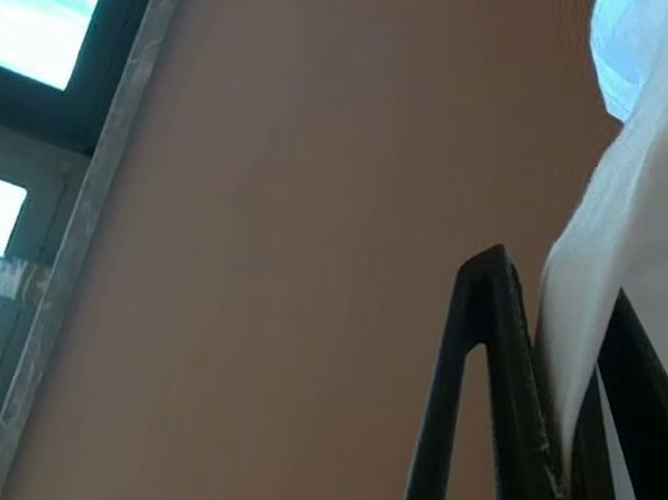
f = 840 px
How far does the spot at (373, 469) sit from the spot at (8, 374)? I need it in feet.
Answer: 2.0
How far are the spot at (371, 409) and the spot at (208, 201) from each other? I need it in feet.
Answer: 1.5
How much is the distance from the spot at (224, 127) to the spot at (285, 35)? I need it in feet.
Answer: 0.7
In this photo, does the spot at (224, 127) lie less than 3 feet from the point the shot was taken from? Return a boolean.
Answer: false
